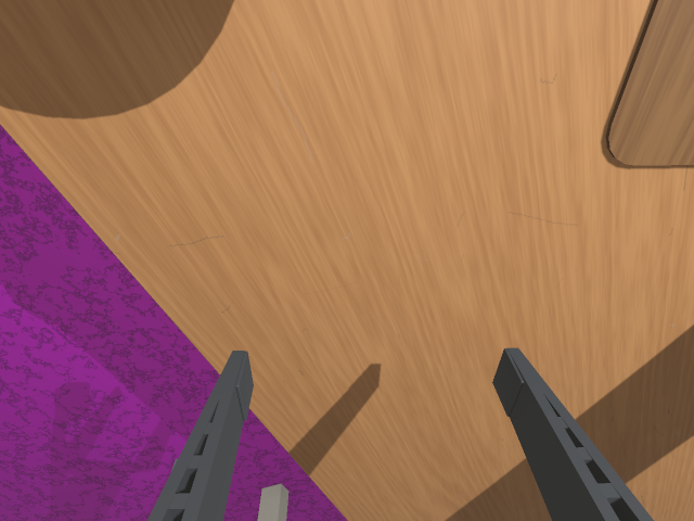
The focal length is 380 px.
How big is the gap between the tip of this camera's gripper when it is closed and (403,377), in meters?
0.087

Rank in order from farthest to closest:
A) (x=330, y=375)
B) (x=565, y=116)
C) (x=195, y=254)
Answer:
(x=330, y=375) → (x=195, y=254) → (x=565, y=116)

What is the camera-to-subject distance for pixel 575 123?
0.448ft

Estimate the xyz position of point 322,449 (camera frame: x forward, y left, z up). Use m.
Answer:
(0.246, 0.016, -0.124)

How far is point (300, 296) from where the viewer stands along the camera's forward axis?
0.175m

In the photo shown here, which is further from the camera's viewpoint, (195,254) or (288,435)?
(288,435)

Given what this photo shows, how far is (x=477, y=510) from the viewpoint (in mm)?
302

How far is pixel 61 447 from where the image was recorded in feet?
5.045

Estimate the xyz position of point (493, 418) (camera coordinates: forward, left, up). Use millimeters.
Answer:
(234, -91, -98)

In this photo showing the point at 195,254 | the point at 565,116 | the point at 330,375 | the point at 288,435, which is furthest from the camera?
the point at 288,435

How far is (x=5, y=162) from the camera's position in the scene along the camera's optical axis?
2.947ft

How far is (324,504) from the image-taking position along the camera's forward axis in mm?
1889

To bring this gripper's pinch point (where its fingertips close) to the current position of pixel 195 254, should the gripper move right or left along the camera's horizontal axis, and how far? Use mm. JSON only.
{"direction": "left", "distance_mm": 75}

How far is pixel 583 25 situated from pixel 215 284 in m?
0.167

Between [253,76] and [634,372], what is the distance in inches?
9.82

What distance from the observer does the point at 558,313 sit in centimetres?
18.7

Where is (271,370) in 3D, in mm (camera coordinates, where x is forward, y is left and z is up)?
(202, 41, -59)

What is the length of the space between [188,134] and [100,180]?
40 millimetres

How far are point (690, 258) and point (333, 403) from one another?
7.53 inches

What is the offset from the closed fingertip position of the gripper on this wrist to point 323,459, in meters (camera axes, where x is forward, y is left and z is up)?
(0.122, 0.026, -0.097)

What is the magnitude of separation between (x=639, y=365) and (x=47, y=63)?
301mm

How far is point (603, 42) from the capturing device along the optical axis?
4.83 inches

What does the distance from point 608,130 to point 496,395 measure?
0.153m

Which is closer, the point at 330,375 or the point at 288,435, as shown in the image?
the point at 330,375

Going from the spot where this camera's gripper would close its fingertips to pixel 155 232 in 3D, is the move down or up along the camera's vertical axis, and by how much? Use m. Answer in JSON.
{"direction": "up", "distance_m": 0.048}

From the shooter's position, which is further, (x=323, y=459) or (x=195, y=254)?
(x=323, y=459)

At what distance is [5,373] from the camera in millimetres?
1291
